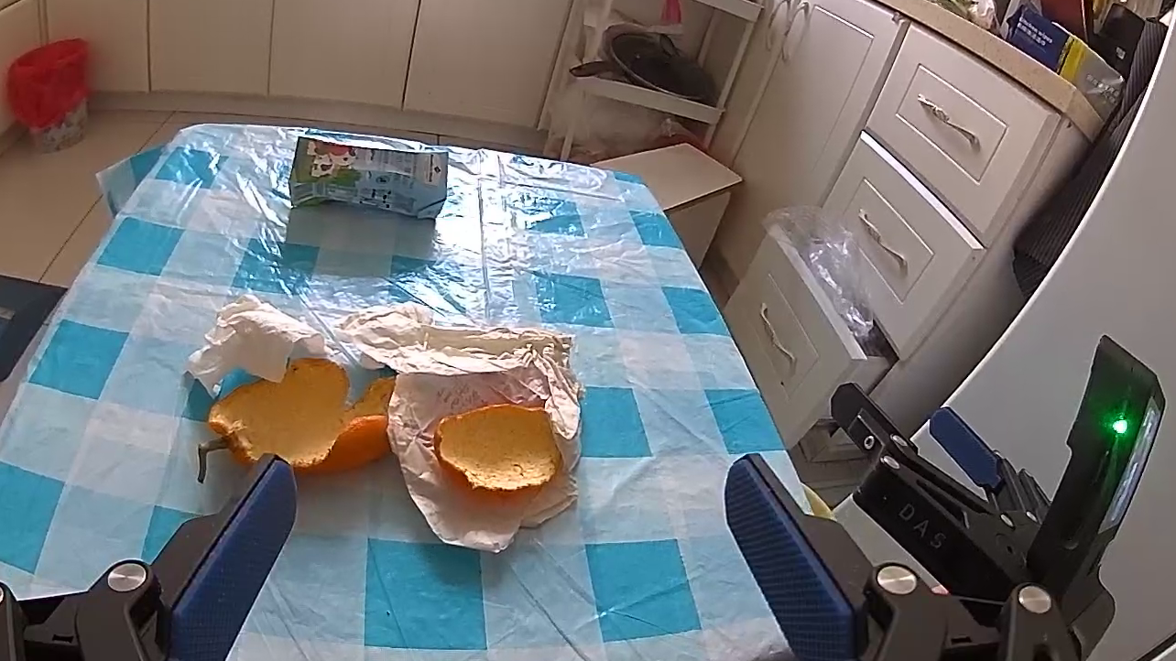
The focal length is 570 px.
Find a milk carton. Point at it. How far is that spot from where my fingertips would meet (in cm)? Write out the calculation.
Where the fingertips would meet: at (505, 452), depth: about 13.1 cm
Milk carton: at (370, 175), depth: about 41.5 cm
Forward = object depth - fingertip depth = 41.5 - 13.1 = 28.4 cm
Right of the fingertips: about -10.4 cm
Down from the fingertips: about -13.4 cm
Distance = sqrt(forward^2 + right^2 + down^2) = sqrt(28.4^2 + (-10.4)^2 + (-13.4)^2) = 33.1 cm
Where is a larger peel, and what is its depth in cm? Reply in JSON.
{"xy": [301, 411], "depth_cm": 28.0}
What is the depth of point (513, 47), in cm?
131.8
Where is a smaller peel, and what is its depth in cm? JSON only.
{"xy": [500, 449], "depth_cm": 29.0}
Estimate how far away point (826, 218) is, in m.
0.86
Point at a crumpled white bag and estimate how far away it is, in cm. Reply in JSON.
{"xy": [484, 369], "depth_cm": 31.5}
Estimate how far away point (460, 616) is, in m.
0.23
